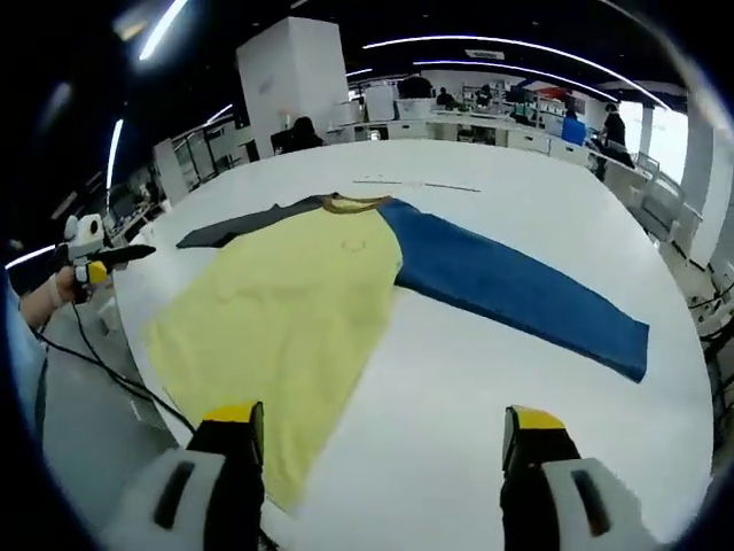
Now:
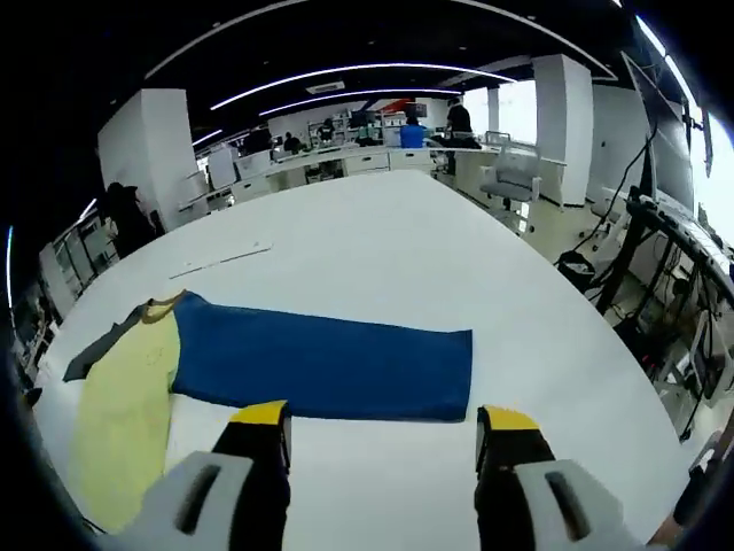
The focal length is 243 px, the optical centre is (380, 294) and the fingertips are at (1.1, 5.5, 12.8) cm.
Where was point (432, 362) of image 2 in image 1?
[626, 334]
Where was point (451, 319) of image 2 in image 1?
[629, 309]
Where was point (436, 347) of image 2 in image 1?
[626, 325]
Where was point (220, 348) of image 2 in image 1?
[454, 259]
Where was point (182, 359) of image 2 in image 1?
[406, 257]
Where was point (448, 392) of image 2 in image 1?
[634, 360]
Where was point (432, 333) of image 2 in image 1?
[624, 315]
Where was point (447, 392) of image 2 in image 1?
[634, 360]
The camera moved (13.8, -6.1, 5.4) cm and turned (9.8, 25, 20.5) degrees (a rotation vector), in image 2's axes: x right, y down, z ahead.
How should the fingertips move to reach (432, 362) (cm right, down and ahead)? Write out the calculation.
Same point in image 1: (626, 334)
Lens distortion: too large to triangulate
Depth ≈ 20.2 cm
Right of the camera ≈ 4.6 cm
Down from the camera ≈ 5.8 cm
Offset = (right, down, depth) − fingertips = (4.6, 5.8, 20.2) − (1.1, 5.5, 12.8) = (3.5, 0.3, 7.4) cm
Is that point where the fingertips would close? no
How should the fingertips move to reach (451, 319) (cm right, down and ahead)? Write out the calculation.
Same point in image 1: (629, 309)
Lens distortion: too large to triangulate
Depth ≈ 24.2 cm
Right of the camera ≈ 7.3 cm
Down from the camera ≈ 2.5 cm
Offset = (right, down, depth) − fingertips = (7.3, 2.5, 24.2) − (1.1, 5.5, 12.8) = (6.2, -3.0, 11.4) cm
Is that point where the fingertips would close? no
